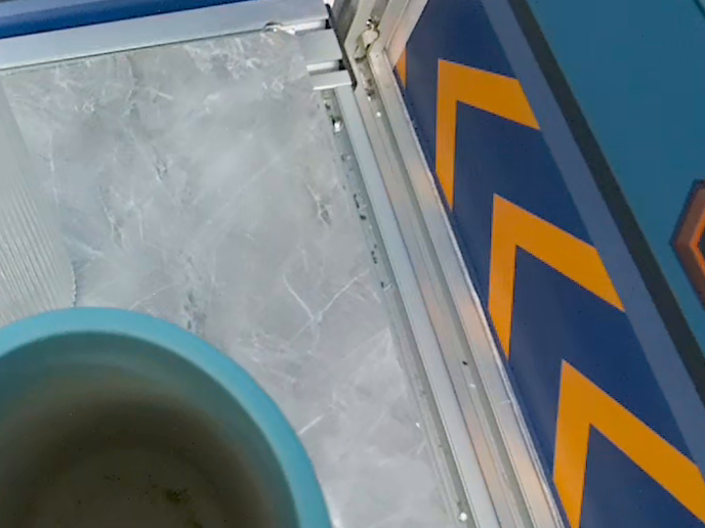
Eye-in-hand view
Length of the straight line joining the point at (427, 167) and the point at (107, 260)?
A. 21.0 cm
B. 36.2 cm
A. 21.0 cm

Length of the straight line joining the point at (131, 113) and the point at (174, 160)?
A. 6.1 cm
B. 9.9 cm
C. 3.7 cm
C. 3.7 cm

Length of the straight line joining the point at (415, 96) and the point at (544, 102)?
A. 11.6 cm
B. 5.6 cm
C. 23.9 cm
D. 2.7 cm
A. 11.6 cm

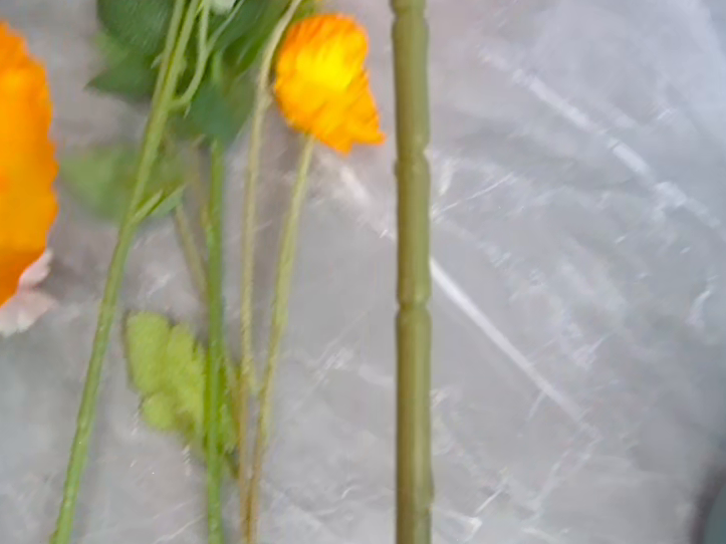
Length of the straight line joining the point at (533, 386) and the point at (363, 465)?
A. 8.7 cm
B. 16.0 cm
A. 8.7 cm

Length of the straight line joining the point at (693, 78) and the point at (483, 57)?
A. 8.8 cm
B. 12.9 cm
B. 12.9 cm

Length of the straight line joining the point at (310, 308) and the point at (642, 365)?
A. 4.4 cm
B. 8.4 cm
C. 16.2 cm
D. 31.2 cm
C. 16.2 cm

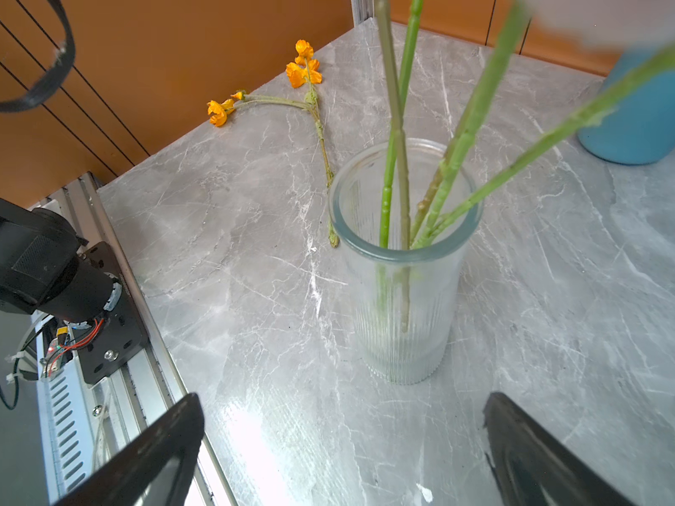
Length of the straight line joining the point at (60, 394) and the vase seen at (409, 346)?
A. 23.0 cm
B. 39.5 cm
B. 39.5 cm

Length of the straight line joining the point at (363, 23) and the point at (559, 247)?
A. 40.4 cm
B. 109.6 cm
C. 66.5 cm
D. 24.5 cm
C. 66.5 cm

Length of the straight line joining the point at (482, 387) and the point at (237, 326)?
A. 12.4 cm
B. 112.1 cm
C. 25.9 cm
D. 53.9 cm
C. 25.9 cm

